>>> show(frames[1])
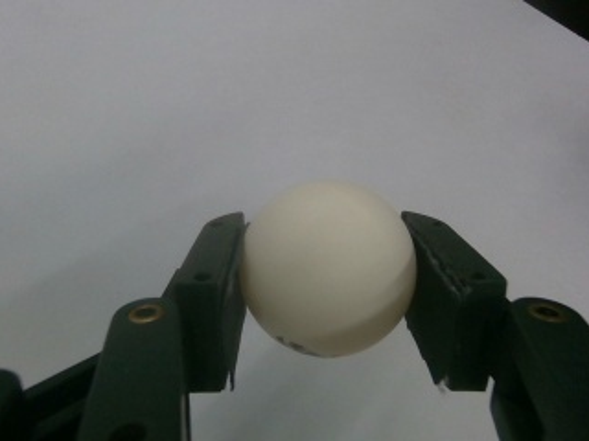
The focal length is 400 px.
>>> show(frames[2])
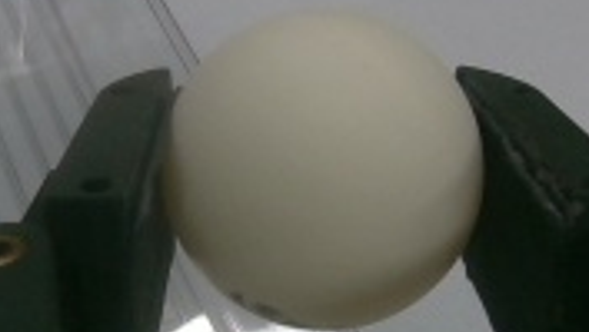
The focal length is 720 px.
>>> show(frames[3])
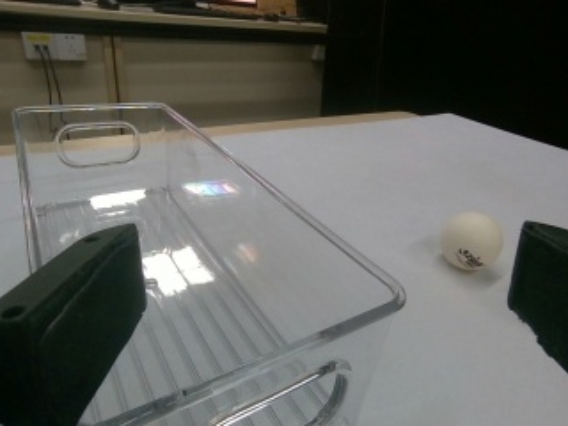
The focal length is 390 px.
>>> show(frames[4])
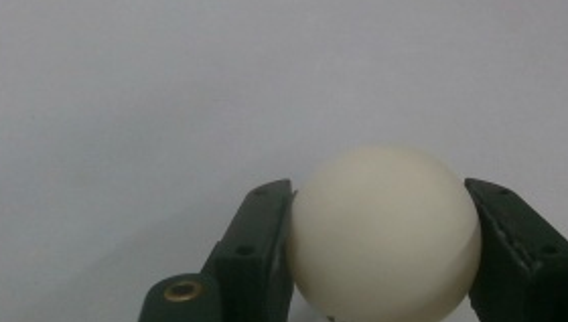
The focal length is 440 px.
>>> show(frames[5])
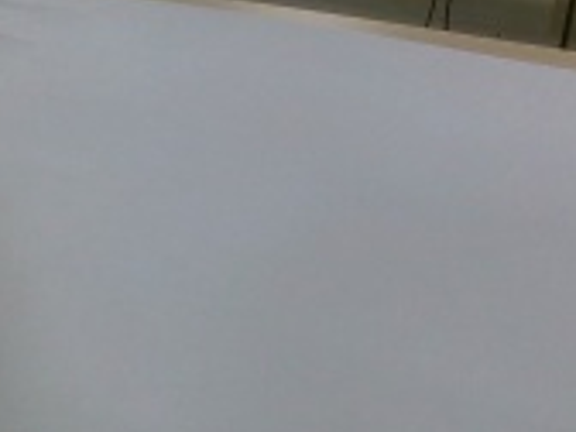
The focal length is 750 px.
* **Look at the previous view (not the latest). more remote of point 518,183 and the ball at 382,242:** Point 518,183.
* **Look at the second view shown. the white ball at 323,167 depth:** 68 mm.
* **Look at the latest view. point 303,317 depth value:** 233 mm.
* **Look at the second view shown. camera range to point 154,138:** 89 mm.
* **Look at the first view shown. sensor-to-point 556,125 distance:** 317 mm.
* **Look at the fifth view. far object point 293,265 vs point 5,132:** Point 5,132.
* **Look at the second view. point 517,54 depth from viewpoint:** 310 mm.
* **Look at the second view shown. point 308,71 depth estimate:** 68 mm.
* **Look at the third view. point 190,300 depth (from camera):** 218 mm.
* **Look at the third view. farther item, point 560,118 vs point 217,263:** Point 560,118.
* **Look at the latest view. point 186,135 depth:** 343 mm.
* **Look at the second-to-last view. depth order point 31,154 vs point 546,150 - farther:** Point 546,150.
